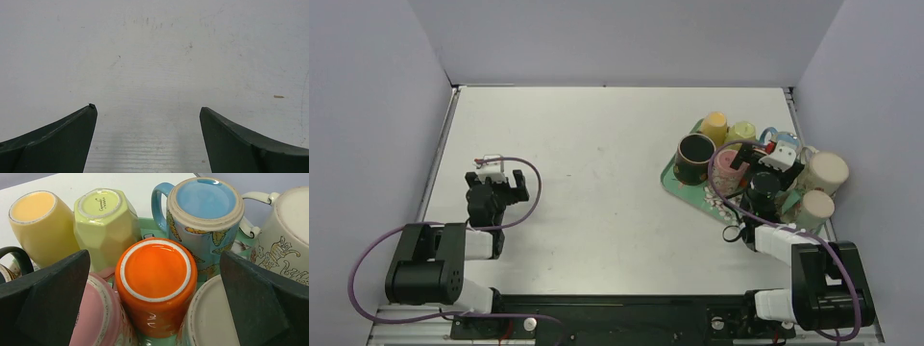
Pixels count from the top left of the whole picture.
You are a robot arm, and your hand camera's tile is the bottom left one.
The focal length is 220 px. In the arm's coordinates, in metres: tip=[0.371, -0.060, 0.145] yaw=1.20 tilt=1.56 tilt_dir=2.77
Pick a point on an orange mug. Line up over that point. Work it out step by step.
Orange mug: pixel (156, 276)
Spot straight below the gripper: (159, 290)
Gap right in the picture ≈ -0.003 m
Gap up in the picture ≈ 0.015 m
Picture right, in the arm's axes = (cos(yaw), sin(yaw)) = (cos(1.20), sin(1.20)) = (0.362, 0.932)
Picture up, in the arm's axes = (-sin(yaw), cos(yaw)) = (-0.932, 0.362)
Move = gap right × picture right + gap up × picture up = -0.003 × (0.362, 0.932) + 0.015 × (-0.932, 0.362) = (-0.015, 0.003) m
New position = tip + move = (0.371, -0.060) + (-0.015, 0.003) = (0.356, -0.057) m
Distance to move = √((-0.015)² + 0.003²) = 0.015 m
Lined up to begin with (within 0.02 m)? 0.015 < 0.02, so yes
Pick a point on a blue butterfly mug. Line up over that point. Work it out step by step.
Blue butterfly mug: pixel (204, 205)
Spot straight below the gripper: (159, 290)
Gap right in the picture ≈ 0.047 m
Gap up in the picture ≈ 0.080 m
Picture right, in the arm's axes = (cos(yaw), sin(yaw)) = (cos(1.20), sin(1.20)) = (0.362, 0.932)
Picture up, in the arm's axes = (-sin(yaw), cos(yaw)) = (-0.932, 0.362)
Move = gap right × picture right + gap up × picture up = 0.047 × (0.362, 0.932) + 0.080 × (-0.932, 0.362) = (-0.058, 0.073) m
New position = tip + move = (0.371, -0.060) + (-0.058, 0.073) = (0.313, 0.013) m
Distance to move = √((-0.058)² + 0.073²) = 0.093 m
Lined up to begin with (within 0.02 m)? 0.093 ≥ 0.02, so no
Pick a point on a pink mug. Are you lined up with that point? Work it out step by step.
Pink mug: pixel (92, 327)
Spot straight below the gripper: (159, 290)
Gap right in the picture ≈ -0.045 m
Gap up in the picture ≈ -0.039 m
Picture right, in the arm's axes = (cos(yaw), sin(yaw)) = (cos(1.20), sin(1.20)) = (0.362, 0.932)
Picture up, in the arm's axes = (-sin(yaw), cos(yaw)) = (-0.932, 0.362)
Move = gap right × picture right + gap up × picture up = -0.045 × (0.362, 0.932) + (-0.039) × (-0.932, 0.362) = (0.020, -0.056) m
New position = tip + move = (0.371, -0.060) + (0.020, -0.056) = (0.391, -0.116) m
Distance to move = √(0.020² + (-0.056)²) = 0.059 m
Lined up (within 0.02 m)? 0.059 ≥ 0.02, so no
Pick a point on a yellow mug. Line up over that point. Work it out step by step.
Yellow mug: pixel (37, 221)
Spot straight below the gripper: (159, 290)
Gap right in the picture ≈ -0.139 m
Gap up in the picture ≈ 0.082 m
Picture right, in the arm's axes = (cos(yaw), sin(yaw)) = (cos(1.20), sin(1.20)) = (0.362, 0.932)
Picture up, in the arm's axes = (-sin(yaw), cos(yaw)) = (-0.932, 0.362)
Move = gap right × picture right + gap up × picture up = -0.139 × (0.362, 0.932) + 0.082 × (-0.932, 0.362) = (-0.127, -0.100) m
New position = tip + move = (0.371, -0.060) + (-0.127, -0.100) = (0.244, -0.160) m
Distance to move = √((-0.127)² + (-0.100)²) = 0.162 m
Lined up to begin with (within 0.02 m)? 0.162 ≥ 0.02, so no
